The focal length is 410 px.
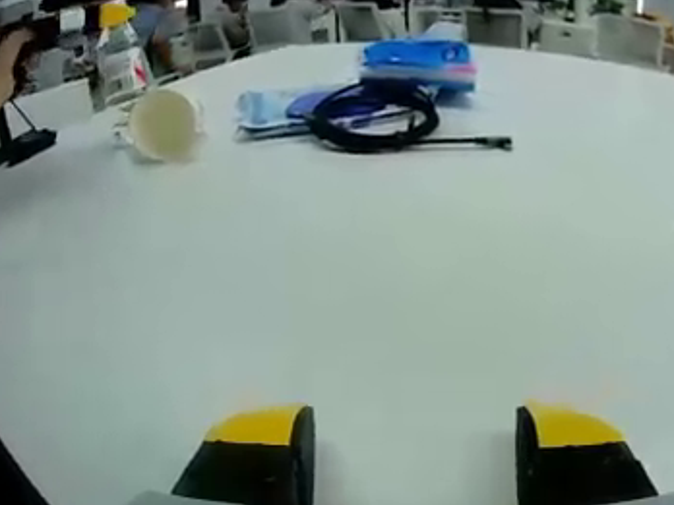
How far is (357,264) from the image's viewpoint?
21.4cm

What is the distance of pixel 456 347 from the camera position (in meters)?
0.159

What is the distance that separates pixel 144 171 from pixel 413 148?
260mm

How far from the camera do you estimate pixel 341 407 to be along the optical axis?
5.60 inches

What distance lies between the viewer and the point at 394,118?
1.311 feet

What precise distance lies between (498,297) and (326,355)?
0.083 m

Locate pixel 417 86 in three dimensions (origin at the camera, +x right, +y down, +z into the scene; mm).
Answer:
(87, -188, 428)

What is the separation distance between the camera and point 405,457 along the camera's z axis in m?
0.122

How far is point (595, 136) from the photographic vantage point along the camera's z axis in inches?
13.72

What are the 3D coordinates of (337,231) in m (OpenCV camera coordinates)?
(0.001, -0.012, 0.242)

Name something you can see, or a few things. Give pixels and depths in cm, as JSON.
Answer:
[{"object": "counter", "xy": [622, 260], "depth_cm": 18.7}]

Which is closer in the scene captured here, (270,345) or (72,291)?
(270,345)

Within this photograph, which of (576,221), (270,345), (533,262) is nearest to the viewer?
(270,345)

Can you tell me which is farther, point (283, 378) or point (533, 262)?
point (533, 262)

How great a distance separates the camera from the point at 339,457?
0.410 ft

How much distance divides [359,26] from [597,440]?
3.046 metres

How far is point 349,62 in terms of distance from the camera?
0.795m

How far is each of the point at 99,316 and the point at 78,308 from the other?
21 millimetres
